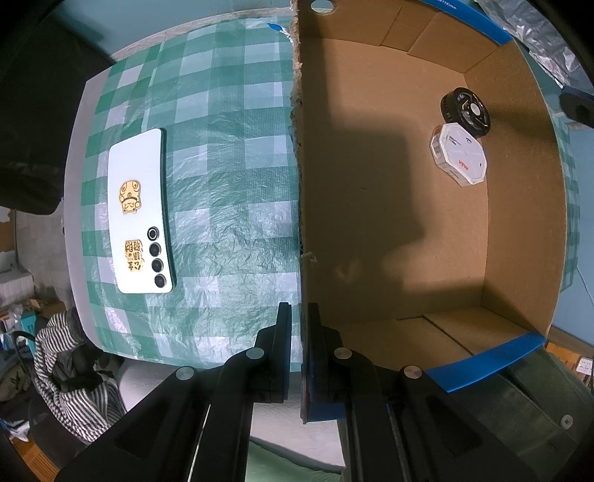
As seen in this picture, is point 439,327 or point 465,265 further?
point 465,265

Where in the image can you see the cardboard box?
[306,207]

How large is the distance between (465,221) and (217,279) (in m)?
0.257

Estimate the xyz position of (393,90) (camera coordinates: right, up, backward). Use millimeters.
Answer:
(99, 161, -173)

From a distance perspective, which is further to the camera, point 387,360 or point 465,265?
point 465,265

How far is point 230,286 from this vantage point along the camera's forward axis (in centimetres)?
19.6

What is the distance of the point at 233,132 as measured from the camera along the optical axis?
179 mm

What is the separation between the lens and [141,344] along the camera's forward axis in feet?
0.665

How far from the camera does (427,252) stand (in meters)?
0.194

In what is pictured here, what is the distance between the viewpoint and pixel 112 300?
0.642ft

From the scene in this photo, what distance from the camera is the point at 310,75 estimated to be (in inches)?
6.71

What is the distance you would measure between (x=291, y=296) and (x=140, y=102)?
266 mm

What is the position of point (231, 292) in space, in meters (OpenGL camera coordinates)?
(-0.057, -0.039, -0.197)

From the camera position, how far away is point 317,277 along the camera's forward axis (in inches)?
7.62

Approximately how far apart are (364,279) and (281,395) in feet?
0.483

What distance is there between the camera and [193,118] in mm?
175

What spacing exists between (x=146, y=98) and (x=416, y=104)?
0.949 ft
